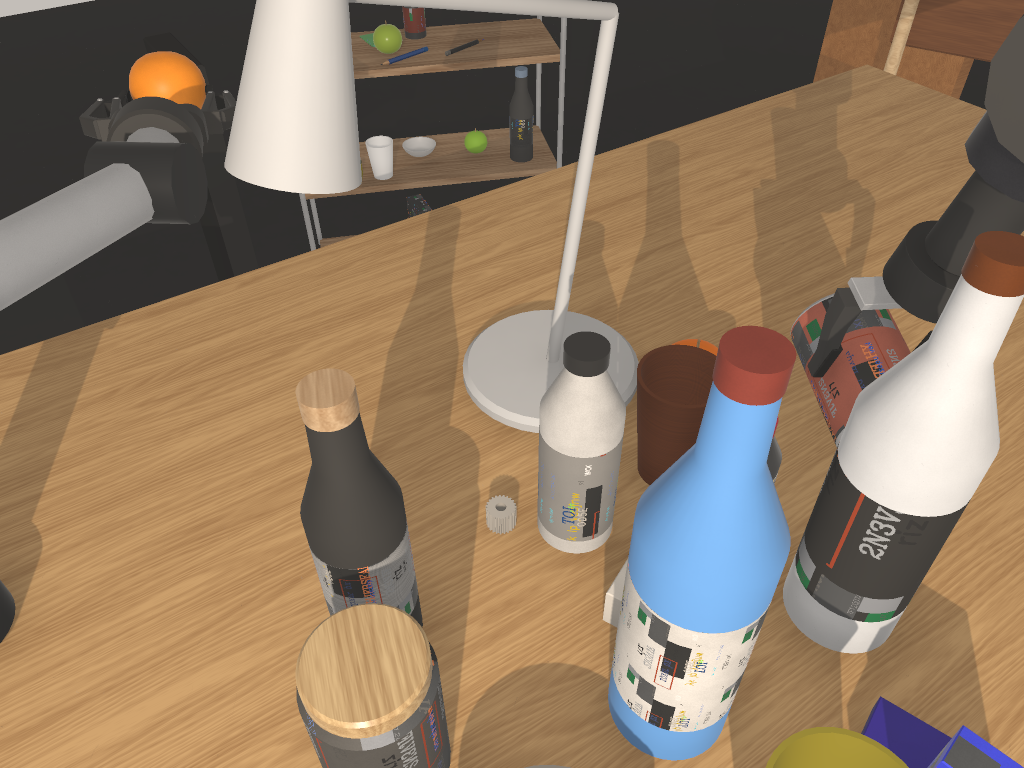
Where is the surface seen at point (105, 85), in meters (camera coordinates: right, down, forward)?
(-1.640, -1.204, 3.224)

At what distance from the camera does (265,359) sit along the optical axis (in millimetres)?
779

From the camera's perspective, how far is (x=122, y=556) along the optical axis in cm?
61.1

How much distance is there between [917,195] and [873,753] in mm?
803

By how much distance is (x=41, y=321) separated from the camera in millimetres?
2087

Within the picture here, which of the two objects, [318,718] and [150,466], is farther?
[150,466]

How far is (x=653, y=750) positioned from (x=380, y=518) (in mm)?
223

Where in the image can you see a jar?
(372, 691)

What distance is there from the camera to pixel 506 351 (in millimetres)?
757

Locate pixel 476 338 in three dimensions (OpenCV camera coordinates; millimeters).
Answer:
(-34, -44, 774)

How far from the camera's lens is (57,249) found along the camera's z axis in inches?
20.50

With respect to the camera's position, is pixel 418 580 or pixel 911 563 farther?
pixel 418 580

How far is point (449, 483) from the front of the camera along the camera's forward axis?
661 mm

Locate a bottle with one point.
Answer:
(352, 504)

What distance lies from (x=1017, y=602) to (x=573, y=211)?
1.449ft

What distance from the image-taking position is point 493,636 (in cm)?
55.8

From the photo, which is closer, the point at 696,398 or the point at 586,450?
the point at 586,450

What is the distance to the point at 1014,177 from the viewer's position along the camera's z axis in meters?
0.420

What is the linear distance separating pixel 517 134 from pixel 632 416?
146.3cm
